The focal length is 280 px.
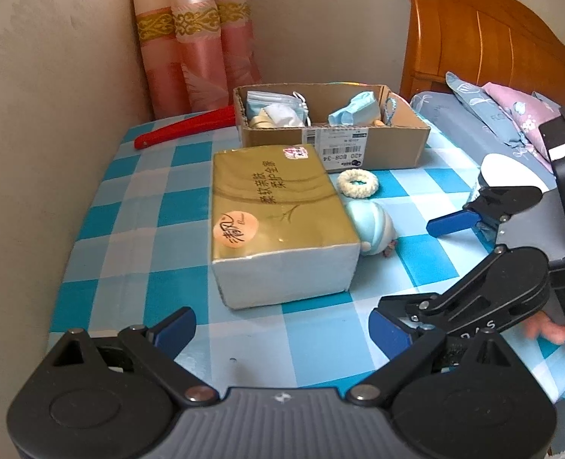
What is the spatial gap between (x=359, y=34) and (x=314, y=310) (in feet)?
3.95

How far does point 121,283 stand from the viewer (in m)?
0.22

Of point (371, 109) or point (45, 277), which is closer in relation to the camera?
point (45, 277)

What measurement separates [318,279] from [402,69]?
1302 millimetres

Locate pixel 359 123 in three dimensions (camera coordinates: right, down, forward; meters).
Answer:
(0.106, -0.148, 0.360)

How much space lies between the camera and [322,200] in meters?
0.20

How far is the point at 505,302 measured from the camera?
107 mm

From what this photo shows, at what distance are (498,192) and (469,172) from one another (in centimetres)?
17.3

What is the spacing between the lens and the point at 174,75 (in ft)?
1.70

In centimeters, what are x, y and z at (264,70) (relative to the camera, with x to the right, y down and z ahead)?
(-7.4, -65.2, 102.5)

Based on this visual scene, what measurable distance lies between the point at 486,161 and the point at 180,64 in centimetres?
58.6

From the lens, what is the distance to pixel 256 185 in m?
0.21

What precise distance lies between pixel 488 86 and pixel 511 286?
109.2 centimetres

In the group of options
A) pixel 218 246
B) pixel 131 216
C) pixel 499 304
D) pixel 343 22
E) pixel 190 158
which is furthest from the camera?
pixel 343 22

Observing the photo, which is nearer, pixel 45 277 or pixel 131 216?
pixel 45 277

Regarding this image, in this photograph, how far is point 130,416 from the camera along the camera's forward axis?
4.4 centimetres

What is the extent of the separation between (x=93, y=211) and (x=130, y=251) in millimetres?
103

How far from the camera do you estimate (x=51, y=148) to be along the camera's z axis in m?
0.22

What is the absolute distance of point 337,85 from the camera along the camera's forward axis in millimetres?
369

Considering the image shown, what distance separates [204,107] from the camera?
1.735 feet

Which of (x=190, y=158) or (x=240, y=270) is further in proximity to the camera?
(x=190, y=158)

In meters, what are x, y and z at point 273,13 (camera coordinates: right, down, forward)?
(-0.035, -0.839, 0.852)

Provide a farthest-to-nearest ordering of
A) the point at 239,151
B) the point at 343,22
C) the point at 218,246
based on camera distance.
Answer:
the point at 343,22
the point at 239,151
the point at 218,246
